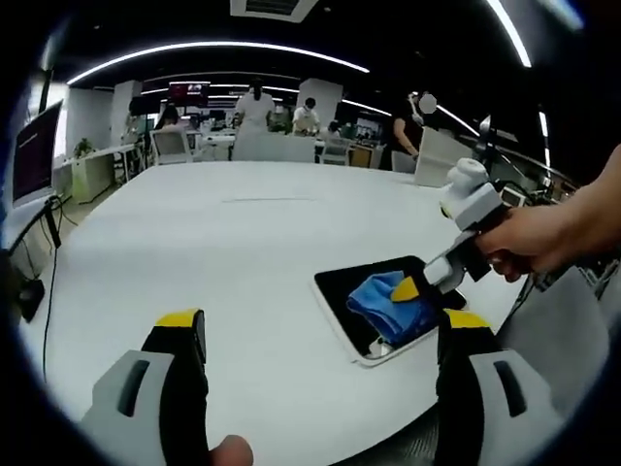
depth reading for the spot at (160, 130):
1233mm
the spot at (428, 174) ↔ the spot at (160, 130) distance:
2141mm
range to the spot at (428, 174):
1126mm
d(the spot at (296, 289), the spot at (330, 316)):
67mm
farther of the spot at (302, 99) and the spot at (179, 248):
the spot at (302, 99)
